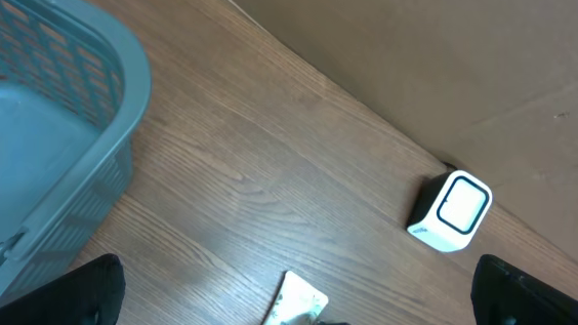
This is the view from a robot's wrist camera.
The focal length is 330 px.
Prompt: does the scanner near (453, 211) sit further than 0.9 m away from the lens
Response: no

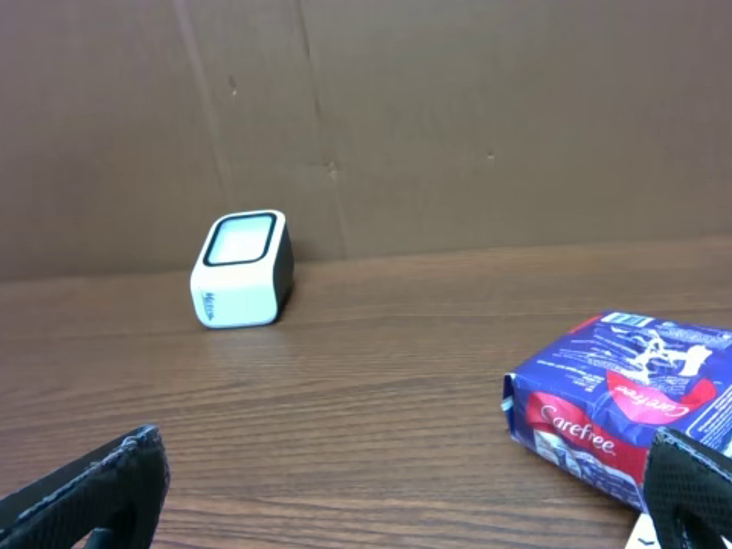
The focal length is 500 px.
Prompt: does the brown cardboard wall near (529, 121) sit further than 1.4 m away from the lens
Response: no

